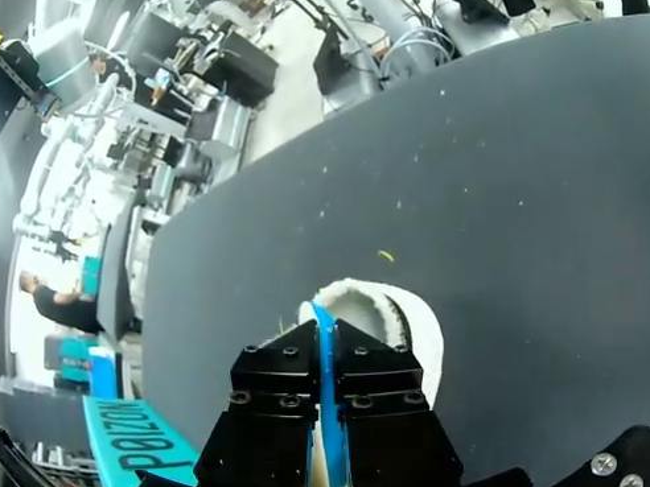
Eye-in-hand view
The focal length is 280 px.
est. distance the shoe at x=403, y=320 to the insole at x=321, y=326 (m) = 0.04
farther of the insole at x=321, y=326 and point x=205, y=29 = point x=205, y=29
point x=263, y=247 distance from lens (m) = 0.28
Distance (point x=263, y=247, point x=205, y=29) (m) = 4.20
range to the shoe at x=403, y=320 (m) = 0.12
